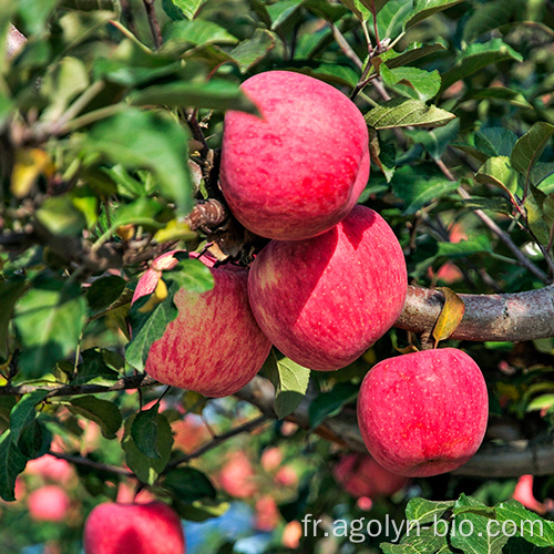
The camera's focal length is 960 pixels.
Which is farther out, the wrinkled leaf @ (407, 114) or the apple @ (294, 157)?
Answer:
The wrinkled leaf sits farther back.
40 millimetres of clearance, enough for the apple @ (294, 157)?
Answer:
nope
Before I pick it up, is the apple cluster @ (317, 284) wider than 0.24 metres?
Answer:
nope
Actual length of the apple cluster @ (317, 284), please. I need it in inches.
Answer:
Around 9 inches long.
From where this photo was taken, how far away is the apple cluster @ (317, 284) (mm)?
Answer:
Looks like 526 millimetres.
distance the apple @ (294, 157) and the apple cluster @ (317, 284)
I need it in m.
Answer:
Close to 0.08 metres.
